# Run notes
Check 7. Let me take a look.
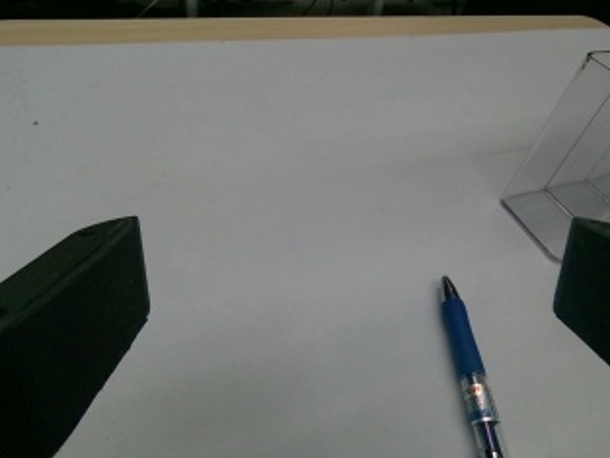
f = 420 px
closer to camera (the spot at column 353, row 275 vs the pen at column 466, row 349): The pen at column 466, row 349.
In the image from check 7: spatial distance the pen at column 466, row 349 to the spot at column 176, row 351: 13.0 cm.
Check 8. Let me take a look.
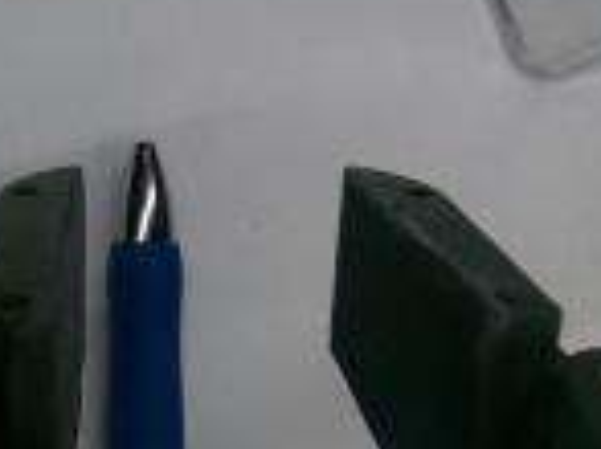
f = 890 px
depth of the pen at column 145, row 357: 13.2 cm.
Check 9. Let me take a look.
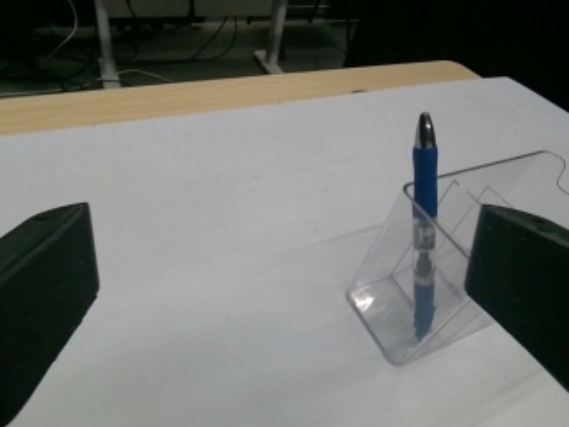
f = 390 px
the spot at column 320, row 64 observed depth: 193.3 cm.
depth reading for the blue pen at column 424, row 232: 19.9 cm.
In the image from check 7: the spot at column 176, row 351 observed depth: 18.6 cm.
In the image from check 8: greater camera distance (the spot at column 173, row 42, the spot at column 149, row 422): The spot at column 173, row 42.
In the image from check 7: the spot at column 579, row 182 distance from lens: 23.1 cm.
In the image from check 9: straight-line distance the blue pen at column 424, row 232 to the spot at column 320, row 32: 226.6 cm.
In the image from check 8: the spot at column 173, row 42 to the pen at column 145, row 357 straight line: 5.5 cm.
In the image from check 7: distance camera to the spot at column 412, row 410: 17.9 cm.
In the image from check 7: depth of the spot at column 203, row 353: 18.7 cm.
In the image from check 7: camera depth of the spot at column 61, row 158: 25.9 cm.
